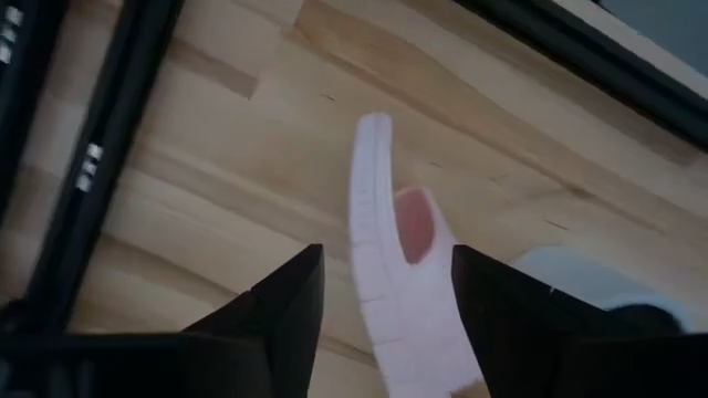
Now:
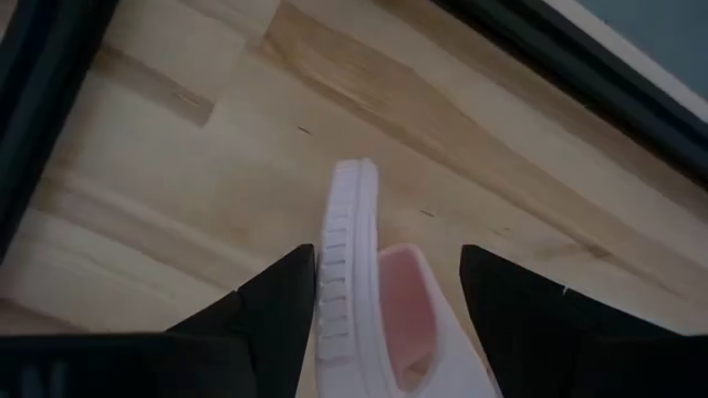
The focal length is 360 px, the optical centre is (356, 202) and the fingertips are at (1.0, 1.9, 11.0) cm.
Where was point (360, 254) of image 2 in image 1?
[379, 186]
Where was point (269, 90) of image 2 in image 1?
[300, 67]
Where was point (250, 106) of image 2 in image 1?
[286, 81]
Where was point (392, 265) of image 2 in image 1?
[406, 202]
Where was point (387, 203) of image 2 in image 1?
[400, 156]
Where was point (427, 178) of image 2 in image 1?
[433, 135]
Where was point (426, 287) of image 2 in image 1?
[431, 215]
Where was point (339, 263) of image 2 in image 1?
[363, 192]
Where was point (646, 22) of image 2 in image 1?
out of view
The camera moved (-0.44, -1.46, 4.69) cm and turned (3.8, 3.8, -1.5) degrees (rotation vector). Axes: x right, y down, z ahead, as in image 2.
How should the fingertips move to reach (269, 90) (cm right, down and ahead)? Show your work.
In image 1: (300, 67)
Lens distortion: small
With the camera's turn undone = (300, 67) rotated by (-3.8, -3.8, 1.5) degrees = (280, 90)
Parallax in x = 280 - 269 = 11 px
Pixels from centre = 280 - 356 = -76 px
Depth = (focal length · move right - pixels from centre · move ahead) / parallax = (360 · (-0.44) - (-76) · 4.69) / 11 = (-158.4 - (-356.44)) / 11 = 198.04 / 11 = 18.0 cm
Right of the camera = (x - centre x) · depth / focal length = (269 - 356) · 18.0 / 360 = -4.3 cm
Down from the camera = (y - centre y) · depth / focal length = (90 - 202) · 18.0 / 360 = -5.6 cm
From the fingertips = (right, down, depth) - fingertips = (-4.3, -5.6, 18.0) - (1.0, 1.9, 11.0) = (-5.3, -7.5, 7.0) cm
Is that point where the fingertips would close? no
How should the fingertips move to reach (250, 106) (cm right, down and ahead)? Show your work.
In image 1: (286, 81)
Lens distortion: small
With the camera's turn undone = (286, 81) rotated by (-3.8, -3.8, 1.5) degrees = (265, 103)
Parallax in x = 265 - 250 = 15 px
Pixels from centre = 265 - 356 = -91 px
Depth = (focal length · move right - pixels from centre · move ahead) / parallax = (360 · (-0.44) - (-91) · 4.69) / 15 = (-158.4 - (-426.79)) / 15 = 268.39 / 15 = 17.9 cm
Right of the camera = (x - centre x) · depth / focal length = (250 - 356) · 17.9 / 360 = -5.3 cm
Down from the camera = (y - centre y) · depth / focal length = (106 - 202) · 17.9 / 360 = -4.8 cm
From the fingertips = (right, down, depth) - fingertips = (-5.3, -4.8, 17.9) - (1.0, 1.9, 11.0) = (-6.3, -6.7, 6.9) cm
Is that point where the fingertips would close? no
